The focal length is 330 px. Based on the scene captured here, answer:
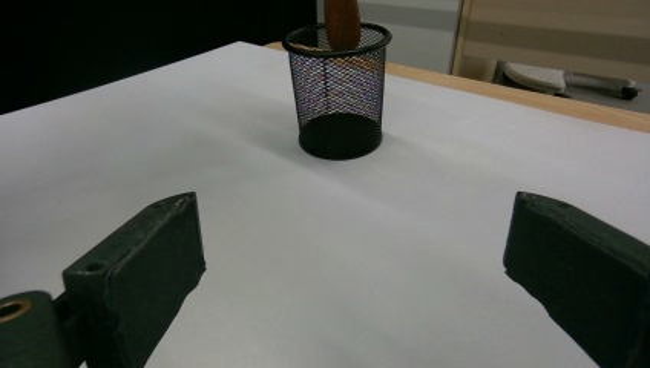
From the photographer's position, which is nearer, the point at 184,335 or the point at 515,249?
the point at 515,249

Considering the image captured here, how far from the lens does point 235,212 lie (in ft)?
0.84

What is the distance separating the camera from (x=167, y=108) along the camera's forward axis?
0.42 meters

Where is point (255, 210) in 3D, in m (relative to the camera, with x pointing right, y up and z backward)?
(-0.053, -0.021, -0.256)

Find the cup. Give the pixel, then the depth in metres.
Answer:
(338, 88), 0.266 metres

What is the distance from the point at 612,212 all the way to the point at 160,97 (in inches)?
19.44

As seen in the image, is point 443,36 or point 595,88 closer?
point 443,36

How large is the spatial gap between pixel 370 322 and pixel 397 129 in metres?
0.21

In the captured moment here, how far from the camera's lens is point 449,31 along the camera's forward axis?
1.34 m

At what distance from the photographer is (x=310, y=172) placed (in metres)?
0.29

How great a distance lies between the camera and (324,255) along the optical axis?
0.714ft

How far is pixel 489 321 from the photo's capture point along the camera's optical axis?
17.6cm

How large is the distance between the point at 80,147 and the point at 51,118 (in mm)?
110

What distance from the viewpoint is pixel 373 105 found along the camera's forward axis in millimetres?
288

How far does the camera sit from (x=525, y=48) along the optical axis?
4.075 ft

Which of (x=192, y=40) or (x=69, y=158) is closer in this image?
(x=69, y=158)

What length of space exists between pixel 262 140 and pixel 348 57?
0.437ft

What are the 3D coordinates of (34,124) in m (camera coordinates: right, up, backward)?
(-0.348, 0.070, -0.397)
